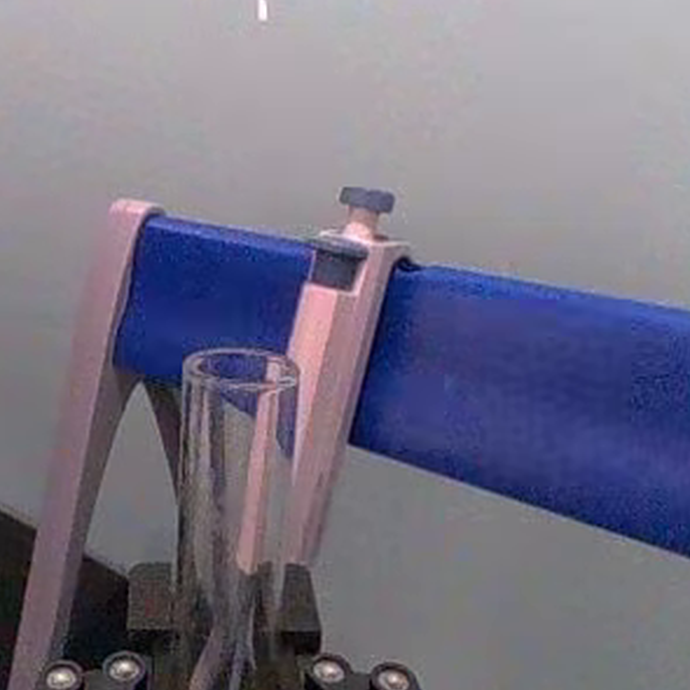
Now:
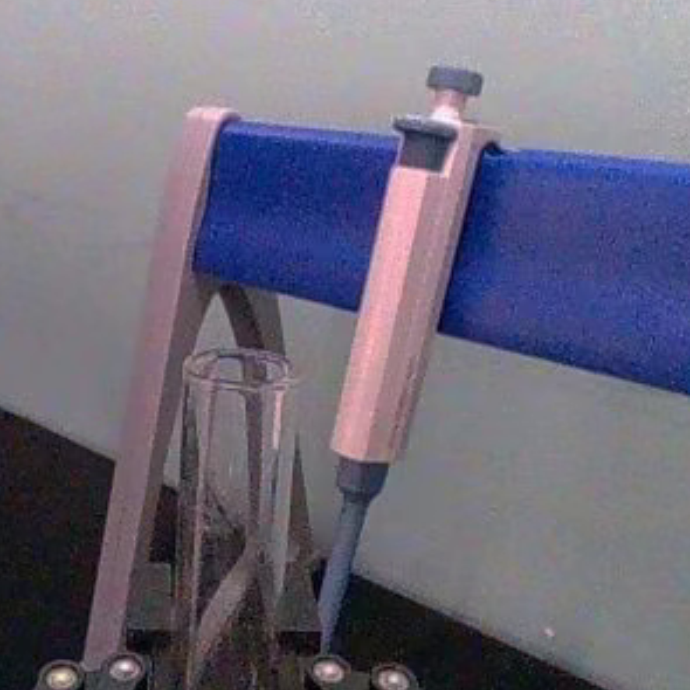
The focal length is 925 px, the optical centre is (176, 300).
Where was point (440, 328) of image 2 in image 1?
[351, 440]
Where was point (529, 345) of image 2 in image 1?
[435, 462]
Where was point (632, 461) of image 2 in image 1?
[544, 559]
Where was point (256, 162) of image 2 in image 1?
[176, 258]
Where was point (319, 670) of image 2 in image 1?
on the gripper
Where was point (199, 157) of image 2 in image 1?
[123, 248]
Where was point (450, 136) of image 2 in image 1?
[360, 256]
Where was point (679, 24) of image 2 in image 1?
[588, 138]
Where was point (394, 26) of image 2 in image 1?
[319, 120]
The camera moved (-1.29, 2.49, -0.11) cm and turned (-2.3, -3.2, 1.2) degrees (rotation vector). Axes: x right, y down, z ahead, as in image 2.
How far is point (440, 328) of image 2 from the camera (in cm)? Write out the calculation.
In image 1: (351, 440)
Lens distortion: small
With the camera's turn undone = (351, 440) rotated by (2.3, 3.2, -1.2) degrees = (407, 399)
Shift in y = 399 - 328 = 71 px
Pixels from centre = 399 - 300 = 99 px
Depth = (focal length * move down - pixels from centre * move ahead) / shift = (925 * 2.49 - 99 * (-0.11)) / 71 = (2303.25 - (-10.89)) / 71 = 2314.14 / 71 = 32.6 cm
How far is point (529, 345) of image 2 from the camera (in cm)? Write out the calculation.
In image 1: (435, 462)
Lens distortion: small
With the camera's turn undone = (435, 462) rotated by (2.3, 3.2, -1.2) degrees = (493, 420)
Shift in y = 420 - 345 = 75 px
Pixels from centre = 420 - 300 = 120 px
Depth = (focal length * move down - pixels from centre * move ahead) / shift = (925 * 2.49 - 120 * (-0.11)) / 75 = (2303.25 - (-13.2)) / 75 = 2316.45 / 75 = 30.9 cm
